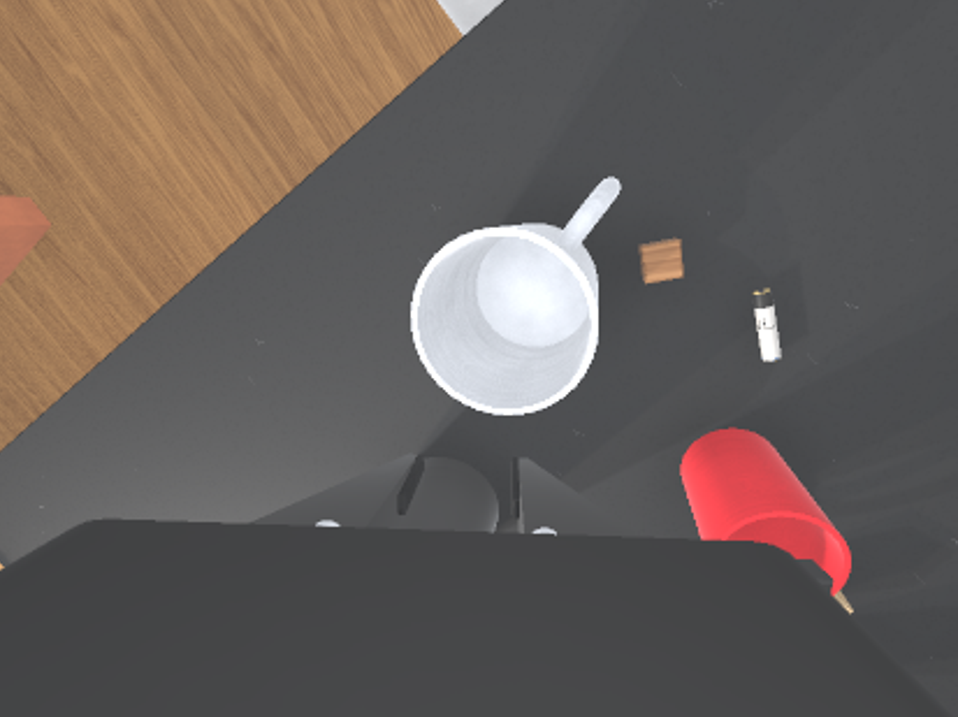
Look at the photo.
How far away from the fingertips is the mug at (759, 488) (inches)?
Close to 7.5 inches.

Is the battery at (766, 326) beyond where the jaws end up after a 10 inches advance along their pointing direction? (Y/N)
N

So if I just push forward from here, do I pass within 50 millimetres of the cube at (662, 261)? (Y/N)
N

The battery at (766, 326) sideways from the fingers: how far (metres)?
I'd say 0.170 metres to the right.

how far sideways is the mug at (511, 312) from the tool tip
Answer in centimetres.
1.4 centimetres to the right to line up with the mug at (511, 312).

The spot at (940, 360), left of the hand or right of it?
From what I can see, right.

